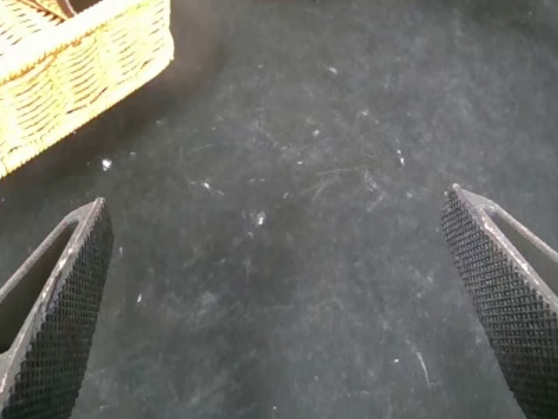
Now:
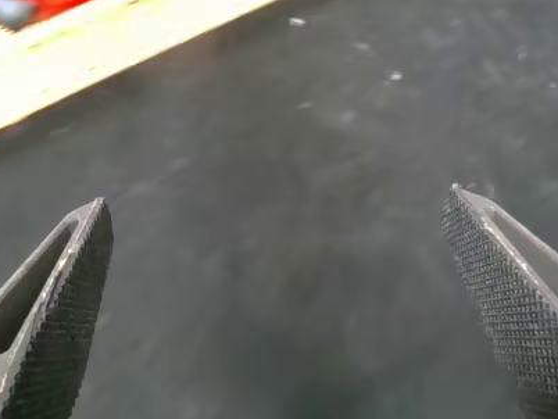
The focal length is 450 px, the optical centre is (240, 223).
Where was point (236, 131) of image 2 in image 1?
hidden
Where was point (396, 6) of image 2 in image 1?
[233, 119]
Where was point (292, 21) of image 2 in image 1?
[93, 165]
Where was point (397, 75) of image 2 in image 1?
[259, 218]
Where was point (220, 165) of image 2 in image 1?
out of view
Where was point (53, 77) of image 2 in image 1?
out of view
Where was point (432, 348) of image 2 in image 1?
out of view
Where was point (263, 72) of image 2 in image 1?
hidden
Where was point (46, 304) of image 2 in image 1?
on the gripper
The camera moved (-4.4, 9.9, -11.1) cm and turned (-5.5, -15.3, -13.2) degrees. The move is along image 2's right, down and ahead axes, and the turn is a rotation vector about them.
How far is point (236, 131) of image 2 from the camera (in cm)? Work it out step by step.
Match in image 1: hidden, so can't triangulate
Depth by eye ≈ 33.6 cm
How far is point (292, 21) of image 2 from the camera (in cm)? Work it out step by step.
Match in image 1: (93, 165)
Lens distortion: small
Corrected for the turn = (93, 165) rotated by (5.5, 15.3, 13.2) degrees = (237, 106)
Disparity in y = 106 − 21 = 85 px
Pixels from centre = 106 − 223 = -117 px
Depth = (focal length × move down − pixels from centre × move ahead) / disparity = (450 × 9.9 − (-117) × (-11.1)) / 85 = (4455 − 1298.7) / 85 = 3156.3 / 85 = 37.1 cm
